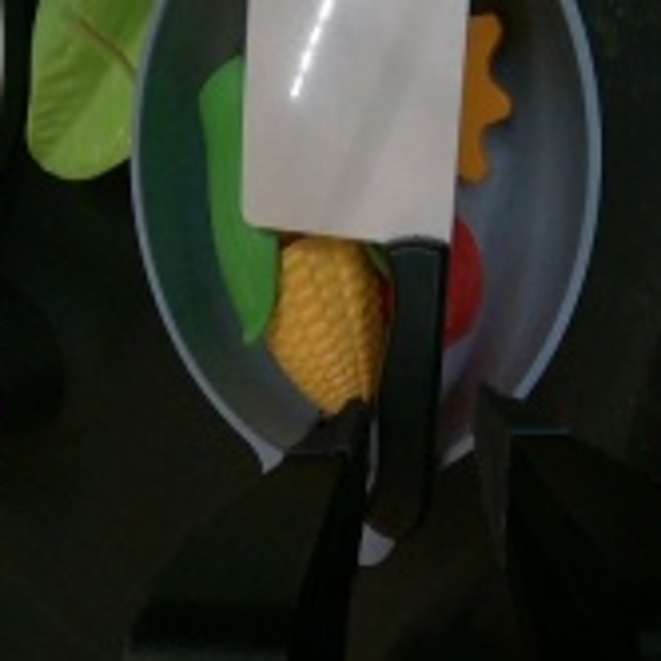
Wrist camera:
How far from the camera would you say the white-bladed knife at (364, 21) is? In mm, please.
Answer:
136 millimetres.
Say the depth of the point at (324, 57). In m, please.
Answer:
0.140 metres.
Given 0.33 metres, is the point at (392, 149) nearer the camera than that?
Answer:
Yes.
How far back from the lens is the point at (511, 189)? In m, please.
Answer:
0.177 metres.
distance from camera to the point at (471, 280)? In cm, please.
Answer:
18.1 centimetres.
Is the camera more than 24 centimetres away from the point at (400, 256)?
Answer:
No.
